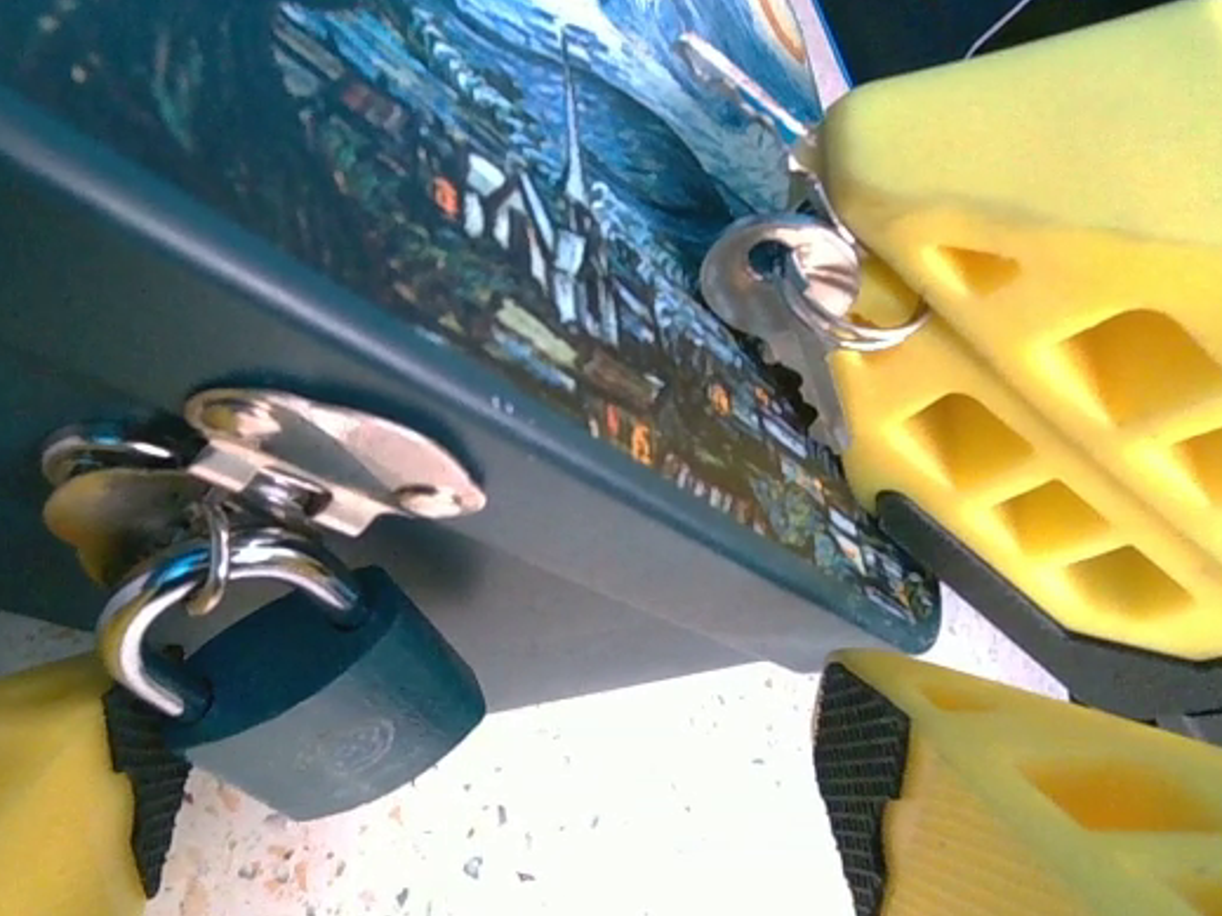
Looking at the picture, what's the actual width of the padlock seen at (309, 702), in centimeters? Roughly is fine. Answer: 2cm.
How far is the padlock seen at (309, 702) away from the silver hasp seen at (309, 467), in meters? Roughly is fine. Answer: 0.03m.
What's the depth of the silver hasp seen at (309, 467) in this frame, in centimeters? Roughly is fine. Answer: 6cm.
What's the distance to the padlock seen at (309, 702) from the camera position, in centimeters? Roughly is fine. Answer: 7cm.
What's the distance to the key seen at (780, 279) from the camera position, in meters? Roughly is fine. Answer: 0.09m.
